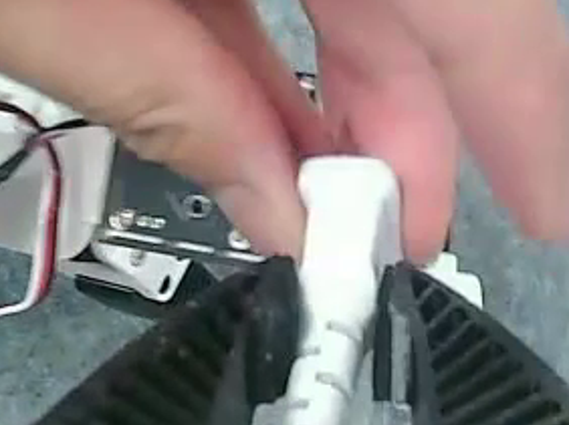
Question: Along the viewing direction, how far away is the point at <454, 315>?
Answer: 12.2 cm.

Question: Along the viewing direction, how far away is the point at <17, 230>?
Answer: 21.2 cm.

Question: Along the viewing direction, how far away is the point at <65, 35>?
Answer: 11.4 cm.

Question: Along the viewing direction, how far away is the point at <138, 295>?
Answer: 25.0 cm.

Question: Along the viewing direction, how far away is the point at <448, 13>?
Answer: 11.3 cm.

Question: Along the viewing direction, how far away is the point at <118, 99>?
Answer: 12.1 cm.

